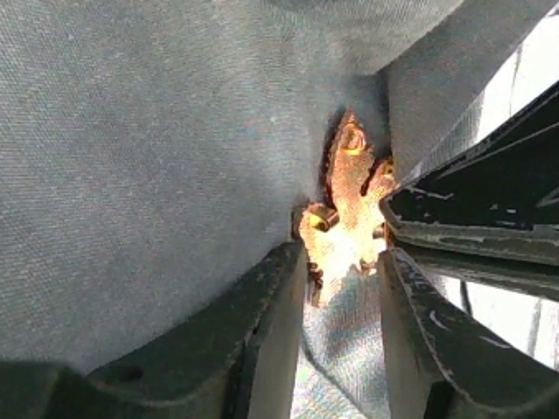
[request] Is it the case that the brooch at <342, 207> is closer to the camera than the clothing at <61, 71>?
[reply] No.
[request] How far do you reckon the brooch at <342, 207> is from the clothing at <61, 71> (mm)?
[reply] About 84 millimeters.
[request] please estimate depth for the spot at <495, 381>
Report lengths in mm.
[reply] About 71 millimeters.
[request] Distance from camera: which is greater, the spot at <470, 56> or the spot at <5, 119>?
[reply] The spot at <470, 56>.
[request] In this image, which is closer: the spot at <436, 358> or the spot at <282, 141>?
[reply] The spot at <436, 358>.
[request] What's the camera's distance to the spot at <28, 141> (mm)?
[reply] About 90 millimeters.
[request] Please report the distance between the lens and the spot at <96, 159>. Report lengths in mm.
[reply] About 100 millimeters.
